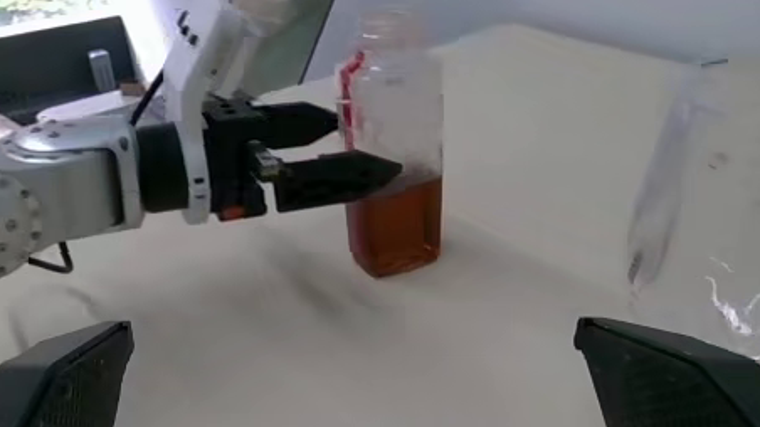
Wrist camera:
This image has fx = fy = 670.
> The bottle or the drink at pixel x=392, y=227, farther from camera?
Farther: the drink
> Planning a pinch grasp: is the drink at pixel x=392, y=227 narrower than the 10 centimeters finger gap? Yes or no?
yes
